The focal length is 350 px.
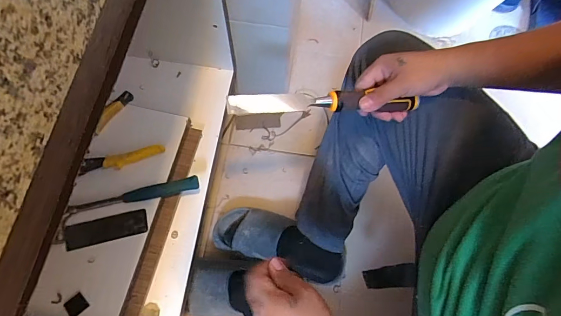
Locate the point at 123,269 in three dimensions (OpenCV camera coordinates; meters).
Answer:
(-0.265, 0.187, 0.585)

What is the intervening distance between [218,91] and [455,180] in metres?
0.495

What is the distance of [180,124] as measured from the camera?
0.680 meters

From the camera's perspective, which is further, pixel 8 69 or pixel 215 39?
pixel 215 39

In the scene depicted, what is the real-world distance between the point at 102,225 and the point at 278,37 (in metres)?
0.469

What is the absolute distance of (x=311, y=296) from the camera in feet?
1.245

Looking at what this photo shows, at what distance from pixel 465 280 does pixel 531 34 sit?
0.316m

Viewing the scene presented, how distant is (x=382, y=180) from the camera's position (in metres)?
0.760

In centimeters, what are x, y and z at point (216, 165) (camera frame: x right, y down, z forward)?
(-15.6, 1.8, 85.0)

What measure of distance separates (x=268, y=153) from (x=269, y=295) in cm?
50.9

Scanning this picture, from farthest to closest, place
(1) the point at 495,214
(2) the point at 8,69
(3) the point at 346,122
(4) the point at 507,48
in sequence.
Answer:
(3) the point at 346,122, (4) the point at 507,48, (1) the point at 495,214, (2) the point at 8,69

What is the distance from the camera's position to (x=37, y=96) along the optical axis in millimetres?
160

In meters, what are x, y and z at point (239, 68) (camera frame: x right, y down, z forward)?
(-0.100, -0.214, 0.836)

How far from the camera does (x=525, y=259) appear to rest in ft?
0.873

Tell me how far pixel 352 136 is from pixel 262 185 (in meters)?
0.304

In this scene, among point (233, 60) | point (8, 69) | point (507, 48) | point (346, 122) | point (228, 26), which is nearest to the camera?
point (8, 69)

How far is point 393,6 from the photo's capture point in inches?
36.96

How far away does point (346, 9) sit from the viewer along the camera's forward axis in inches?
39.28

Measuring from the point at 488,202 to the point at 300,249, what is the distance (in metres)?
0.385

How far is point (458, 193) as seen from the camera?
50.7cm

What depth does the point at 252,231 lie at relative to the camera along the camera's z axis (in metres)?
0.717

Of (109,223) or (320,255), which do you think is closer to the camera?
(109,223)
